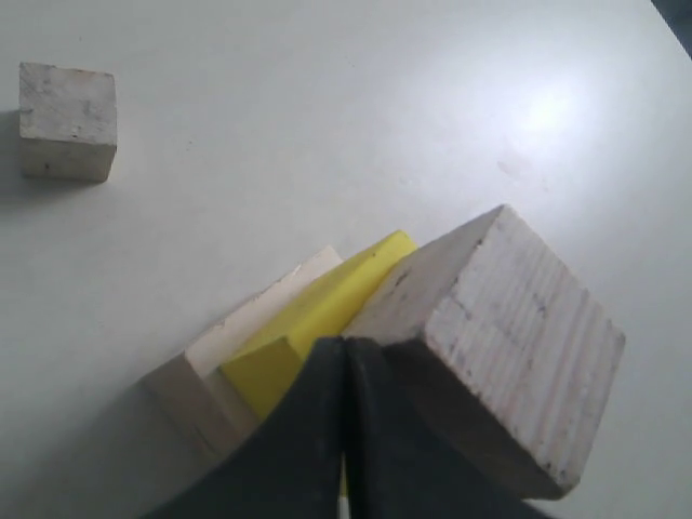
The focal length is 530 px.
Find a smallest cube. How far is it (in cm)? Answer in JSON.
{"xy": [68, 120], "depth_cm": 24.1}
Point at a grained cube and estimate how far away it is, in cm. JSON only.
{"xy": [497, 336], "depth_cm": 12.2}
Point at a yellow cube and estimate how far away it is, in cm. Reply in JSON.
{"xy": [315, 325], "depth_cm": 15.4}
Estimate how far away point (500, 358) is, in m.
0.120
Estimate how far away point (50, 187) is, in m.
0.265
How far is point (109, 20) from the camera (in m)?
0.313
